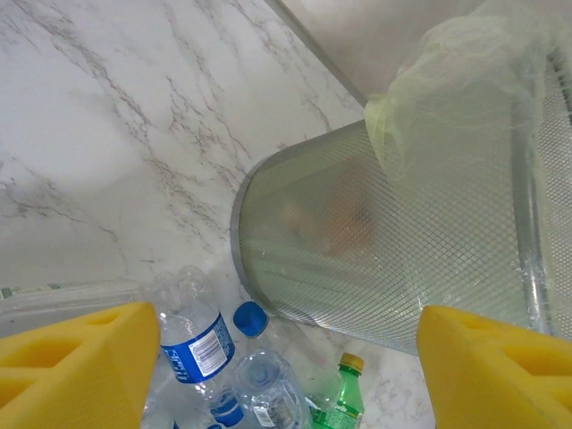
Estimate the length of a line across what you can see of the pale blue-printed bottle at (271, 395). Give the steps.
True size ≈ 5.0 cm
Opposite edges: (244, 409), (298, 382)
Size in pixels = √((298 - 244)² + (409 - 382)²) = 60 px
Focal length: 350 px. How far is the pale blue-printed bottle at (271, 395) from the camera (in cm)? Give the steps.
Distance = focal length · true size / size in pixels = 350 · 5.0 / 60 = 29.2 cm
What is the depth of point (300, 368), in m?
0.403
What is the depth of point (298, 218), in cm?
30.5
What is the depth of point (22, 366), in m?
0.066
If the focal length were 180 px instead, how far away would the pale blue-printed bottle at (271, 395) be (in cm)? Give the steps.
Distance = focal length · true size / size in pixels = 180 · 5.0 / 60 = 15.0 cm
